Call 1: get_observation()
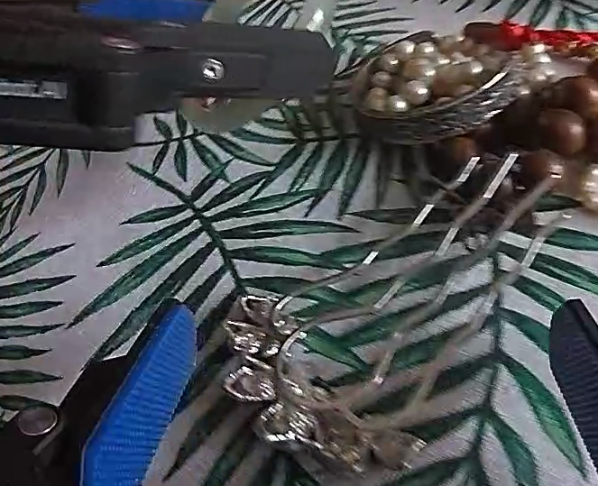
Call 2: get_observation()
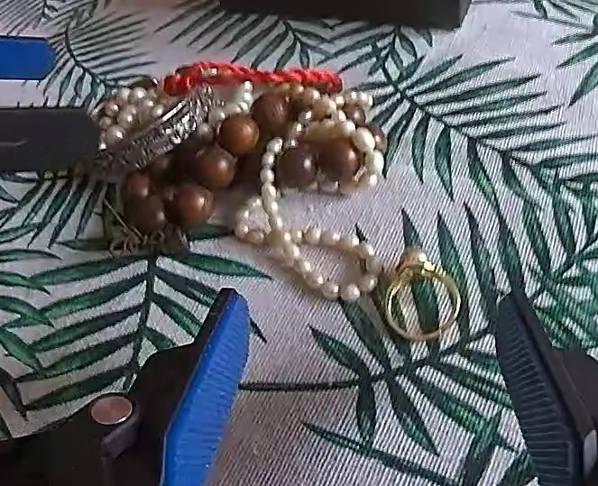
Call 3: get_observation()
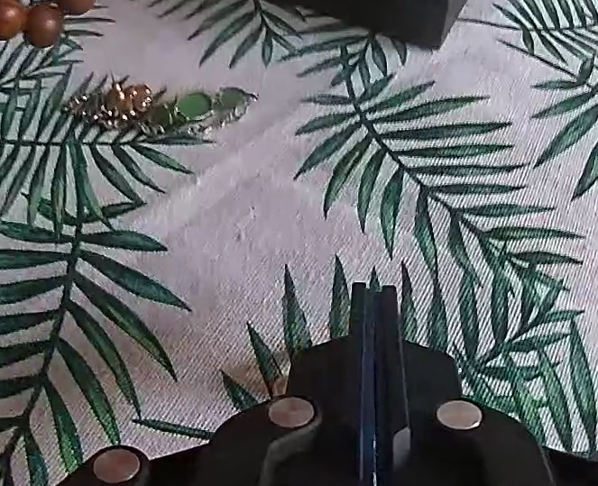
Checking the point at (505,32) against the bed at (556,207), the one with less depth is the bed at (556,207).
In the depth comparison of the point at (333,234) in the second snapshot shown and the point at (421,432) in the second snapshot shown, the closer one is the point at (421,432) in the second snapshot shown.
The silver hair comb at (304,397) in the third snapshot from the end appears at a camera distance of 0.131 metres.
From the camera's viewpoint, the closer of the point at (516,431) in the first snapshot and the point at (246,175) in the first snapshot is the point at (516,431) in the first snapshot.
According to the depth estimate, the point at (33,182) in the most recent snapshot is 0.180 metres from the camera.
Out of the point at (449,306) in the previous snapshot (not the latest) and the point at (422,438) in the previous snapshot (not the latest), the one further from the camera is the point at (449,306) in the previous snapshot (not the latest).
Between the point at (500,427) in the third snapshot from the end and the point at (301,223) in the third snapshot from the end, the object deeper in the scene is the point at (301,223) in the third snapshot from the end.
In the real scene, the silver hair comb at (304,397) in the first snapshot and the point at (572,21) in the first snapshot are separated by 0.184 metres, point to point.
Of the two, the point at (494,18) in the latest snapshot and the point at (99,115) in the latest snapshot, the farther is the point at (494,18) in the latest snapshot.
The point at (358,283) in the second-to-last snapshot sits 0.156 metres from the camera.
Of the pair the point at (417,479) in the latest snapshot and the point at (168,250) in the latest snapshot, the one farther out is the point at (168,250) in the latest snapshot.
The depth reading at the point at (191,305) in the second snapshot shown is 0.165 metres.
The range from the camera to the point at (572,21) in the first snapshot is 0.198 metres.
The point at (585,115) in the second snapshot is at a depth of 0.182 metres.
